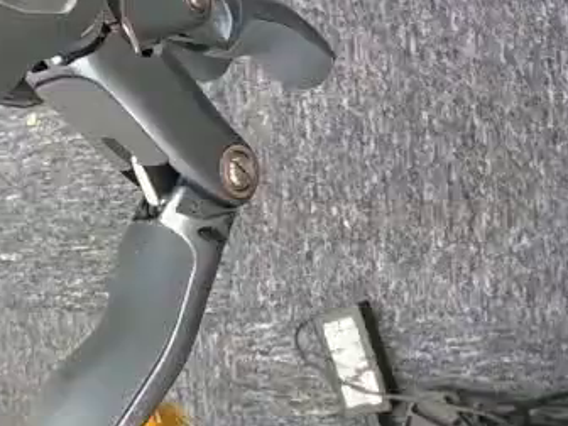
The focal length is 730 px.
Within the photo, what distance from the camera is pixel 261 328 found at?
78.5cm

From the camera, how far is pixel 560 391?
646mm

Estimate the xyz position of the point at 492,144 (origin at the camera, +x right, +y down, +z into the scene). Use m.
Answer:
(0.183, -0.060, 0.666)

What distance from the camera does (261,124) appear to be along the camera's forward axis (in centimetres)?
77.3

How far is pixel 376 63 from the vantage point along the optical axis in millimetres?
712

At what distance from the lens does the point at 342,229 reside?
736mm

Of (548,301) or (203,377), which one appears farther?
(203,377)

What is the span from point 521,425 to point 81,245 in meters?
0.558

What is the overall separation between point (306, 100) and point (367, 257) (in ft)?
0.559

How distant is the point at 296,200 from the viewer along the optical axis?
759 mm

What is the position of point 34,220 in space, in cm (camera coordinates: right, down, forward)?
(-33.8, 1.0, 95.3)

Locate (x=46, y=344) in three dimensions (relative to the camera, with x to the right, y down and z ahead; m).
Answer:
(-0.325, 0.179, 0.955)

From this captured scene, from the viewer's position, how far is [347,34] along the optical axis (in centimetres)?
72.4

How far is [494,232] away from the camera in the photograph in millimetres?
668

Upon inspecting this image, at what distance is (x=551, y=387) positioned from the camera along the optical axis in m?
0.649

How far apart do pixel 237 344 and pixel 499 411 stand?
28.4cm

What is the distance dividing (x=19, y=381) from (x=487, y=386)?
64.4 centimetres

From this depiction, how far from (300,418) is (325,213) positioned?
220mm

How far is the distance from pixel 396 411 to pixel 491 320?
0.426ft

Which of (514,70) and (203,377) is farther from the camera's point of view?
(203,377)

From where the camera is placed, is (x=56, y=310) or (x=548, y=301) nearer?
(x=548, y=301)
